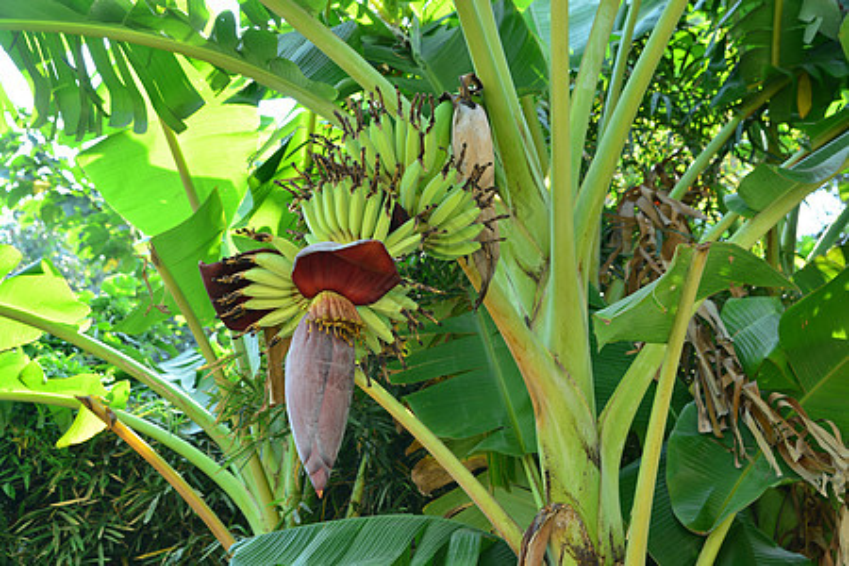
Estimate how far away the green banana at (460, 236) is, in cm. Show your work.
Edge pixels: (432, 243), (483, 226)
True span ~ 7.6 cm
Apparent span = sqrt((483 - 432)**2 + (243 - 226)**2) = 54 px
Focal length ~ 760 px
Distance from the camera = focal length * true span / apparent span = 760 * 7.6 / 54 = 107.0 cm
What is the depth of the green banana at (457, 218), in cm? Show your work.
Edge pixels: (437, 231), (479, 207)
True span ~ 6.7 cm
Apparent span = sqrt((479 - 437)**2 + (231 - 207)**2) = 48 px
Distance from the camera = focal length * true span / apparent span = 760 * 6.7 / 48 = 106.1 cm
